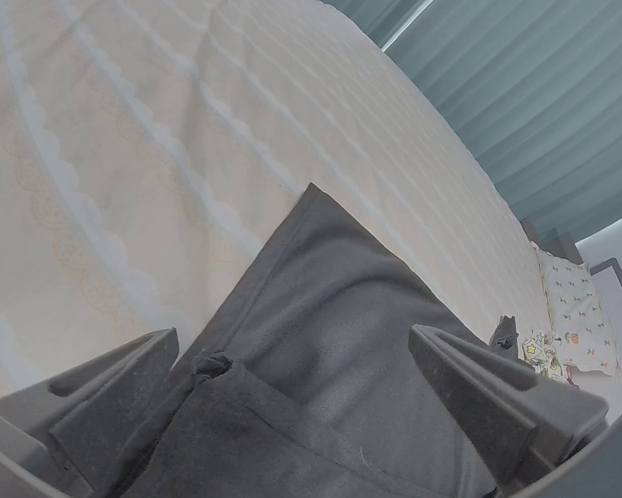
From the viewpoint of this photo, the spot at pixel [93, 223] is 11.5 centimetres away.
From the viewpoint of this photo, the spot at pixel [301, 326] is 17.0 centimetres away.
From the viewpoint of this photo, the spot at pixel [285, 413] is 14.0 centimetres away.
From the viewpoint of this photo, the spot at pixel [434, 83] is 114.7 centimetres away.
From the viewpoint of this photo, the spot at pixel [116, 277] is 11.6 centimetres away.
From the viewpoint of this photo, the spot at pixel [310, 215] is 20.6 centimetres away.
